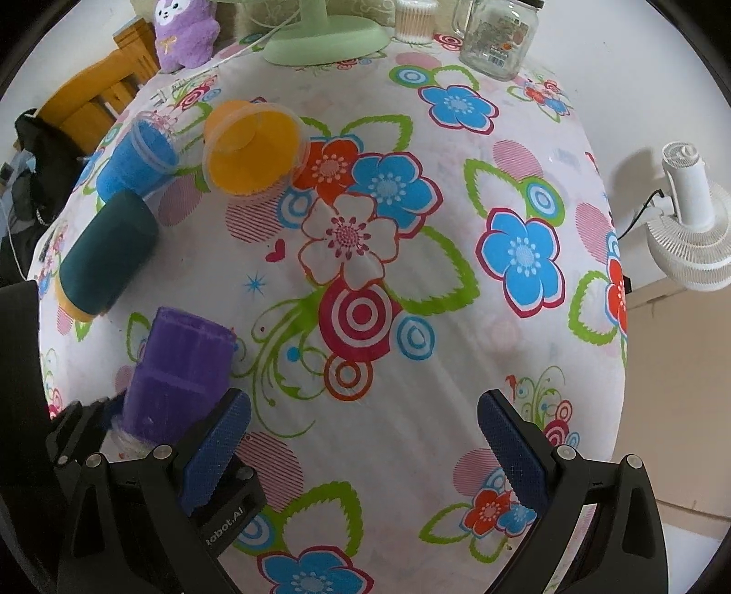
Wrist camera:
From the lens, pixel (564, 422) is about 157 mm away.
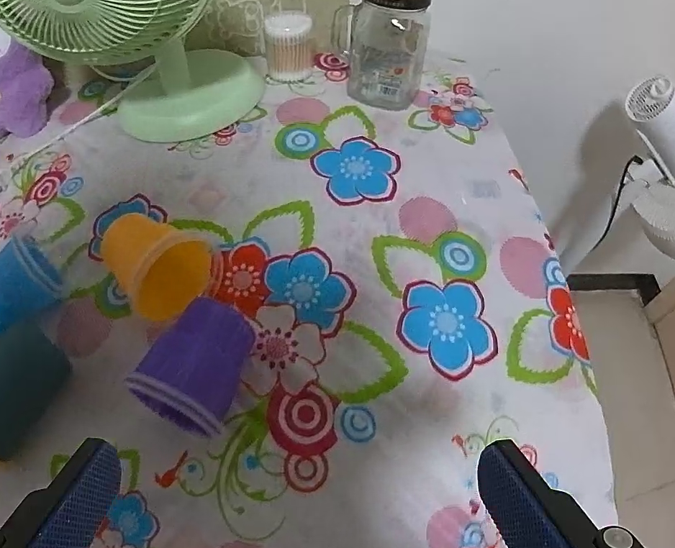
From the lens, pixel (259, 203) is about 393 mm away.
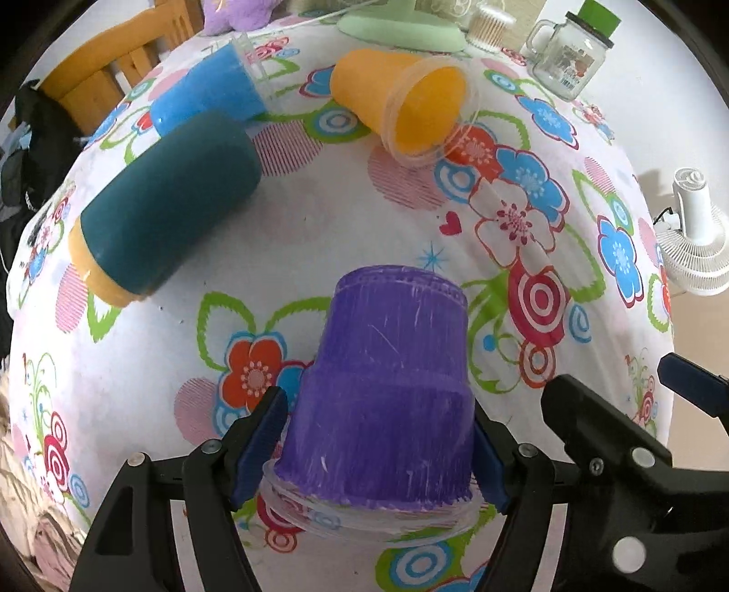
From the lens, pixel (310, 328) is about 135 mm away.
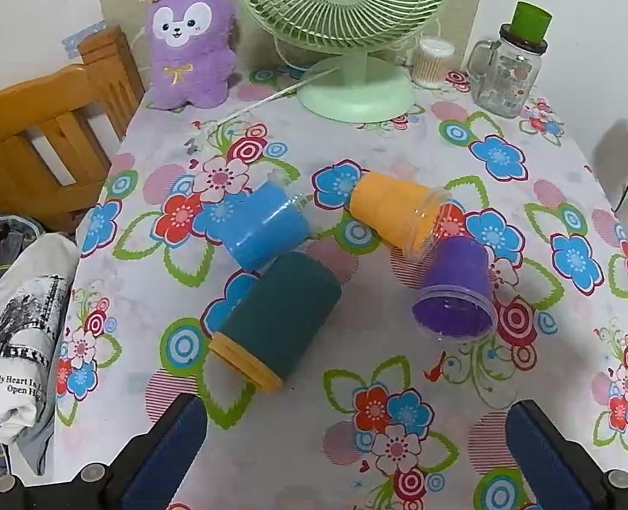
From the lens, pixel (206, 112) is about 500 mm away.
